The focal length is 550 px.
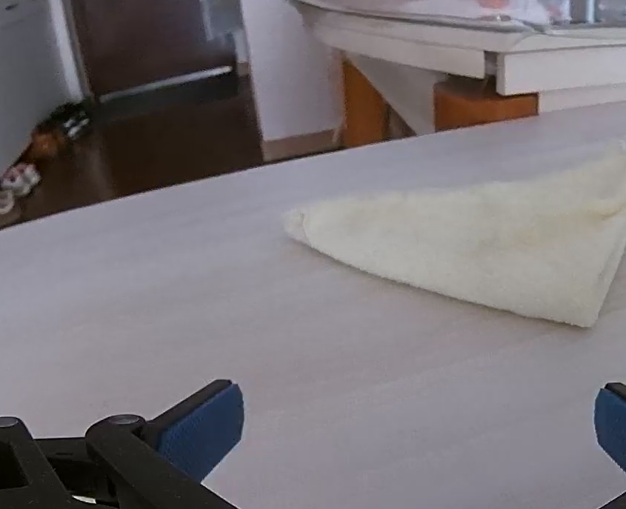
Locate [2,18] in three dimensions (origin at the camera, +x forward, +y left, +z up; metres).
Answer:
(2.232, 1.579, 1.117)

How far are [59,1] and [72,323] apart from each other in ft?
10.851

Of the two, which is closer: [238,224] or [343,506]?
[343,506]

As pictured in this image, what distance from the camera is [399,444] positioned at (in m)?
0.214

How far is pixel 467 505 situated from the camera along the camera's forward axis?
0.602 ft

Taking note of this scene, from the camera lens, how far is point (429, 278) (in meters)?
0.298

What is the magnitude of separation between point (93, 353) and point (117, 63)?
11.065ft

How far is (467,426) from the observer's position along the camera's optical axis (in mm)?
214

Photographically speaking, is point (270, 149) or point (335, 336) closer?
point (335, 336)

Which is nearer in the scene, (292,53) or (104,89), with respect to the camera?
(292,53)

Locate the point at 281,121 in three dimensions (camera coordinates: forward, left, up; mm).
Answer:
(2030, 125, 494)

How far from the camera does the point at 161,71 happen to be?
3.262 meters

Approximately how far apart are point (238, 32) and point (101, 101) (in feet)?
3.544

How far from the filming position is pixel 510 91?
1.526 ft

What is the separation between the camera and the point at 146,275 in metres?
0.357

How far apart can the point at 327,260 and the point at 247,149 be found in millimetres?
1939

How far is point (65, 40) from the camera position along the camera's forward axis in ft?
9.816

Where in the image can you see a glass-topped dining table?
(601, 14)

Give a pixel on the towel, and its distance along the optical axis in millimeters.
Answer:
(490,244), 296 millimeters
